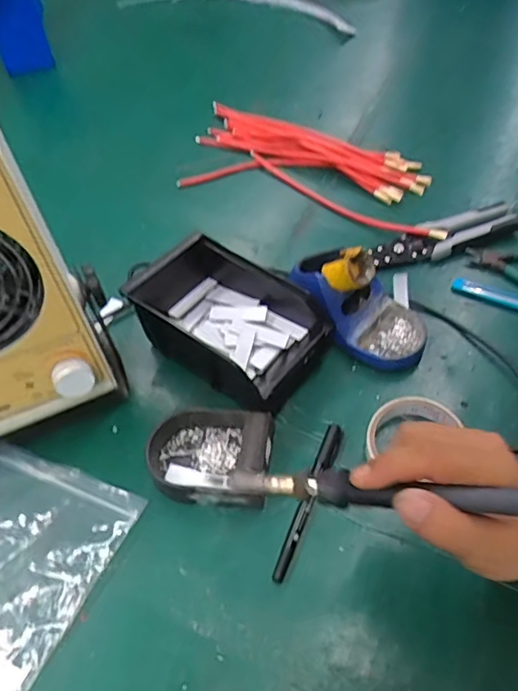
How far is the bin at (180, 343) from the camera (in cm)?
51.8
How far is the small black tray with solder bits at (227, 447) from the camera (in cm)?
45.7
